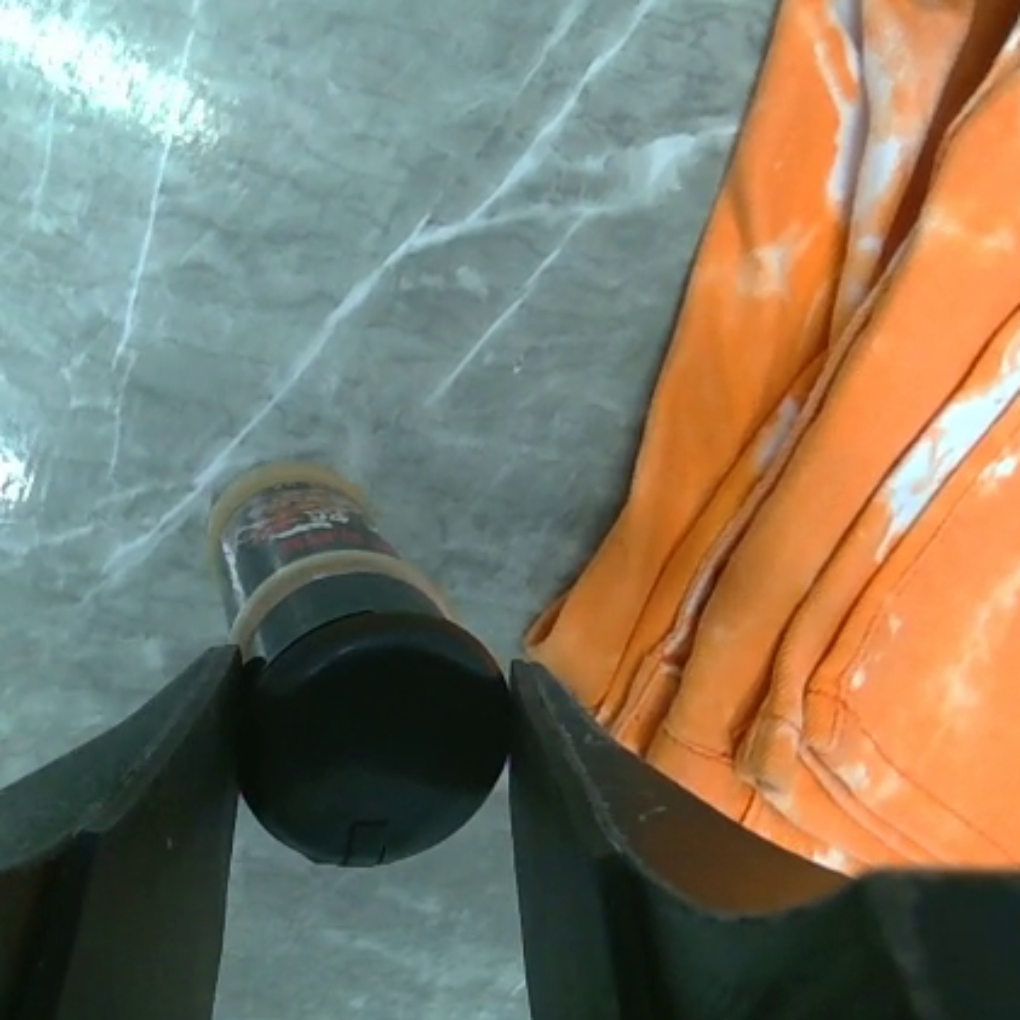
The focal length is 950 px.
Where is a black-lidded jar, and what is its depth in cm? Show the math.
Position in the image: (381, 715)
Edge pixels: (251, 673), (482, 645)
Apparent span = √((482 - 251)² + (673 - 645)²) = 233 px
True span ≈ 3.3 cm
Distance = focal length · true span / apparent span = 950 · 3.3 / 233 = 13.5 cm
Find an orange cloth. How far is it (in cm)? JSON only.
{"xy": [887, 606], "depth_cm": 24.1}
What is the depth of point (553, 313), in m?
0.233
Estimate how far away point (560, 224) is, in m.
0.227
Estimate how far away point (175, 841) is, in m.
0.101
